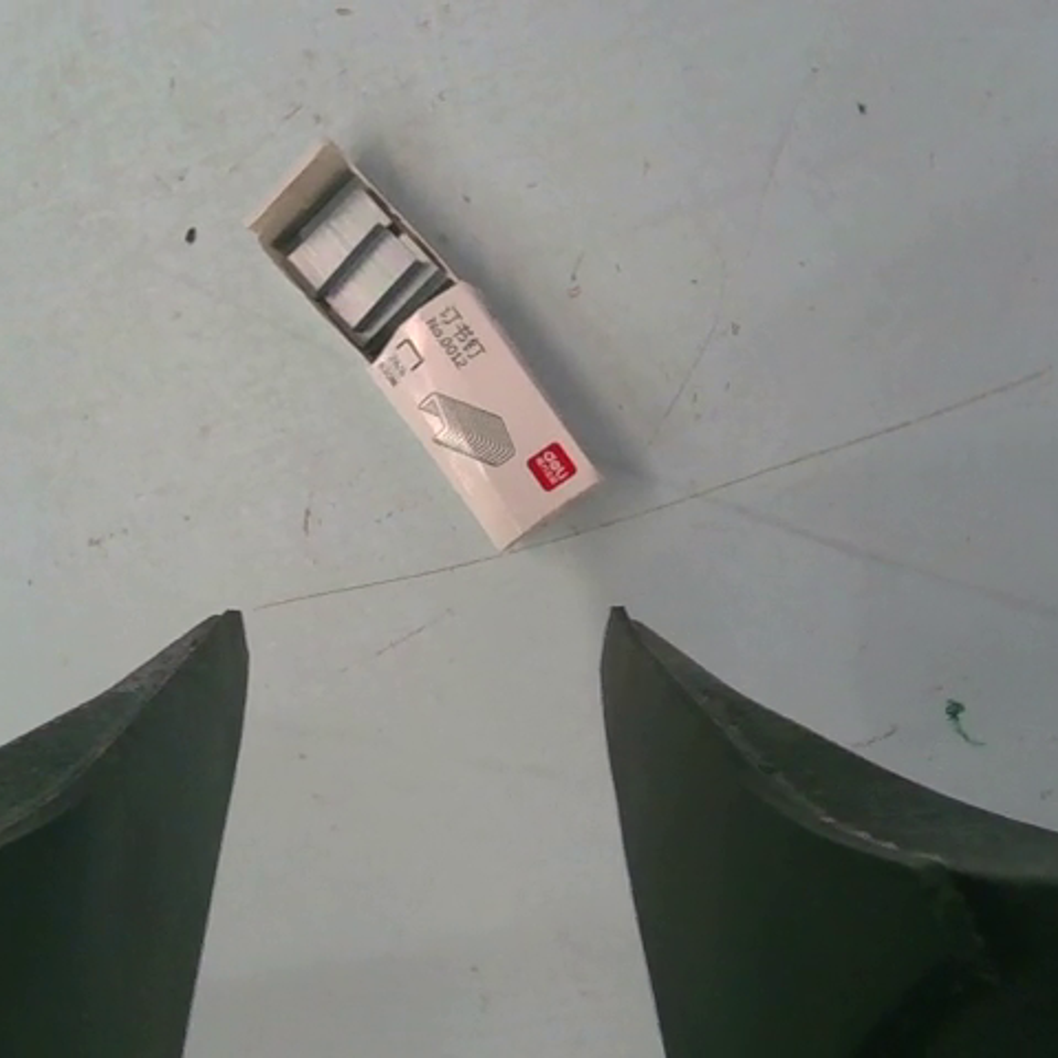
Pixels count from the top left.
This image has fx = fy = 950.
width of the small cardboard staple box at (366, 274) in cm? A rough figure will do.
Approximately 3 centimeters

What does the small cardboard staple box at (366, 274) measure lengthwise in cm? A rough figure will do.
Approximately 10 centimeters

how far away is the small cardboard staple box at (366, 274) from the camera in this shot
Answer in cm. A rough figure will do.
Approximately 22 centimeters

